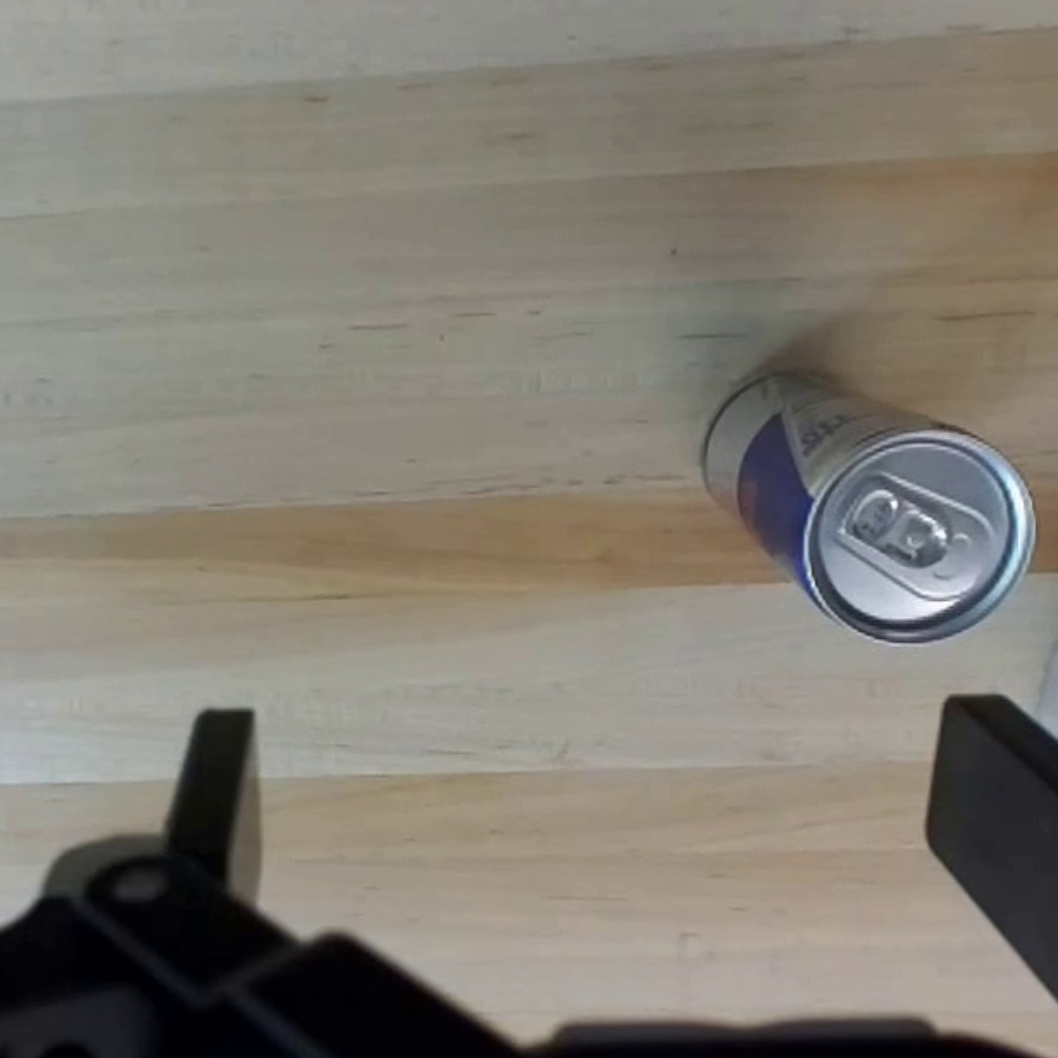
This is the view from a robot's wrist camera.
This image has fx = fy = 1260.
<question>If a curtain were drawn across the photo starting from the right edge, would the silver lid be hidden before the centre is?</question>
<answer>yes</answer>
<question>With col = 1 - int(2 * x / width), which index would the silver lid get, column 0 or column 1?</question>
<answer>column 0</answer>
